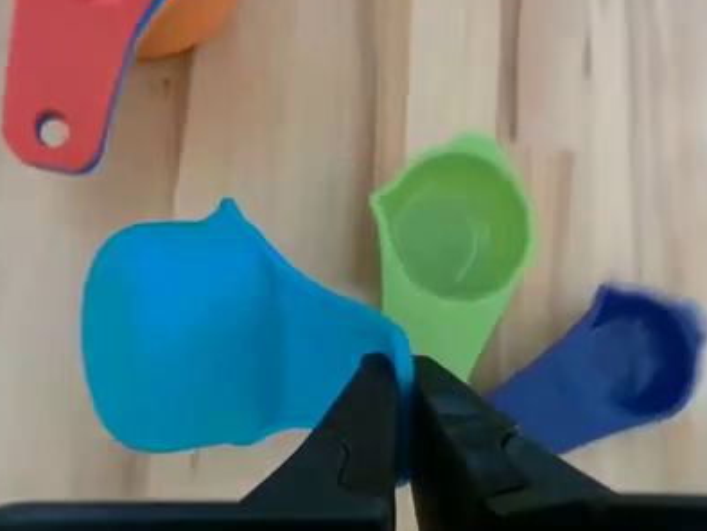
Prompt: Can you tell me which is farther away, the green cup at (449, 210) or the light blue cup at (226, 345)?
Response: The green cup.

